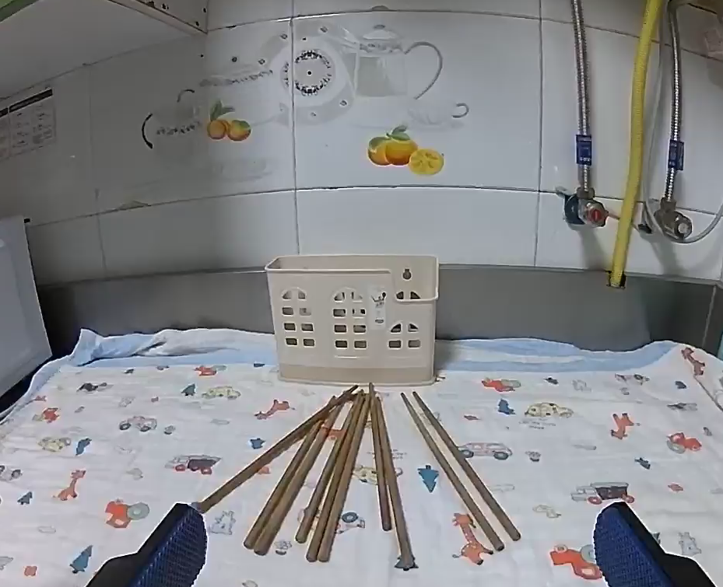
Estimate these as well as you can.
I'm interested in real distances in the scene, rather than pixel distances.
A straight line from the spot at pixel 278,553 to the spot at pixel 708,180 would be 737 mm long.
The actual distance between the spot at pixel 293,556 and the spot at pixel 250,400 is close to 252 mm.
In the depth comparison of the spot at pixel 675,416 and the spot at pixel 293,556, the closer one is the spot at pixel 293,556.
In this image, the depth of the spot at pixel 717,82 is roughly 523 mm.
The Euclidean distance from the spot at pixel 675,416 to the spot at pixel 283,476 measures 432 mm.
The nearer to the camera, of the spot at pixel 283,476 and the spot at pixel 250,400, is the spot at pixel 283,476.
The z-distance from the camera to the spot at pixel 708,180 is 570 mm.
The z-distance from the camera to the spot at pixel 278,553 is 312 mm.
